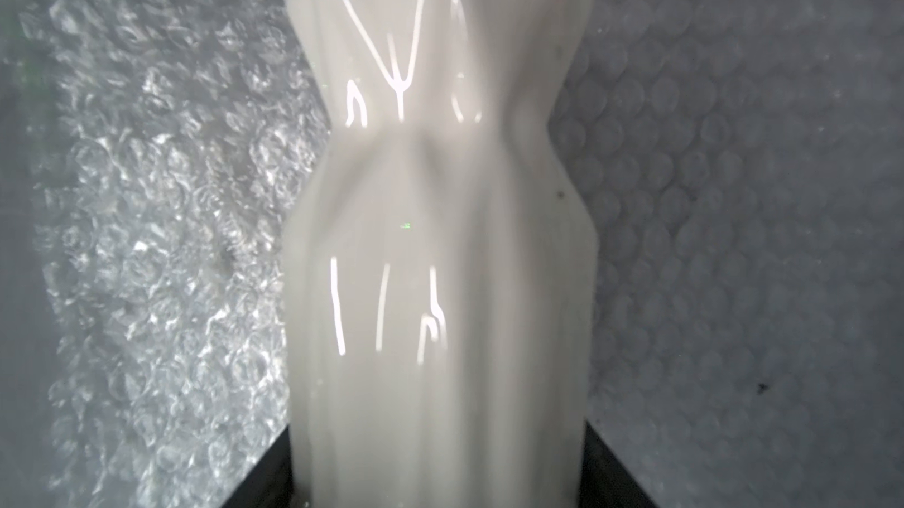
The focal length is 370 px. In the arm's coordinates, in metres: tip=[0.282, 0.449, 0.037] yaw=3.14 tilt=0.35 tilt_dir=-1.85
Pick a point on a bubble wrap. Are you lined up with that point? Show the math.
Bubble wrap: pixel (749, 123)
Spot straight below the gripper: (418, 382)
Error right in the picture ≈ 0.097 m
Error up in the picture ≈ 0.074 m
Picture right, in the arm's axes = (cos(yaw), sin(yaw)) = (cos(3.14), sin(3.14)) = (-1.000, 0.002)
Picture up, in the arm's axes = (-sin(yaw), cos(yaw)) = (-0.002, -1.000)
Move = error right * picture right + error up * picture up = 0.097 * (-1.000, 0.002) + 0.074 * (-0.002, -1.000) = (-0.097, -0.074) m
Target = tip + move = (0.282, 0.449) + (-0.097, -0.074) = (0.185, 0.375) m
Length of the move = sqrt((-0.097)^2 + (-0.074)^2) = 0.122 m
Lined up (within 0.02 m)? 0.122 >= 0.02, so no
